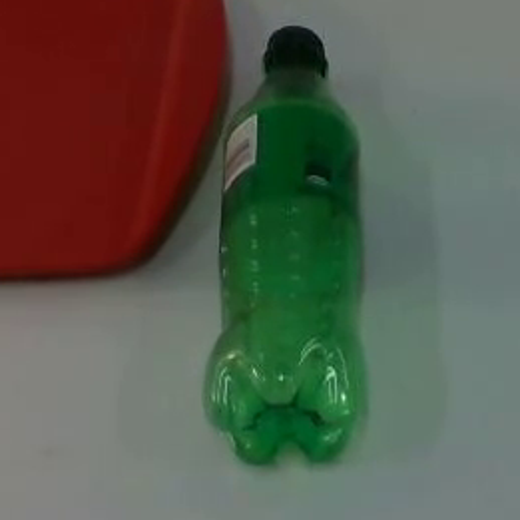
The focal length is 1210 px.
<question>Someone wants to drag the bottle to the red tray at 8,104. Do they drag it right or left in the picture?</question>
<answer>left</answer>
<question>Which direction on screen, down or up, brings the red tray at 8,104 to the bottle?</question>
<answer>down</answer>
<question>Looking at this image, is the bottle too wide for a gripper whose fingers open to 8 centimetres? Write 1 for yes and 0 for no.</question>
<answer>0</answer>
